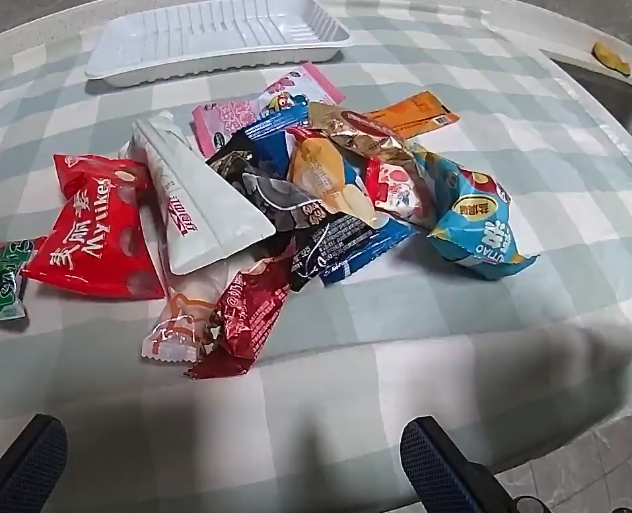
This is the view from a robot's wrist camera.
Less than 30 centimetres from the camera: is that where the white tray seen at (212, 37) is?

no

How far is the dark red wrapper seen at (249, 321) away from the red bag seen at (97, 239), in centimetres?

10.7 centimetres

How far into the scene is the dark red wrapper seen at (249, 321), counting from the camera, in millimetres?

207 millimetres

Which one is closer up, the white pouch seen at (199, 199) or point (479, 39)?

the white pouch seen at (199, 199)

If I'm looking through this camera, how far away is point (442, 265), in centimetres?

26.7 centimetres

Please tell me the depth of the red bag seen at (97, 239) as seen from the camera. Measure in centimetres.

22.0 centimetres

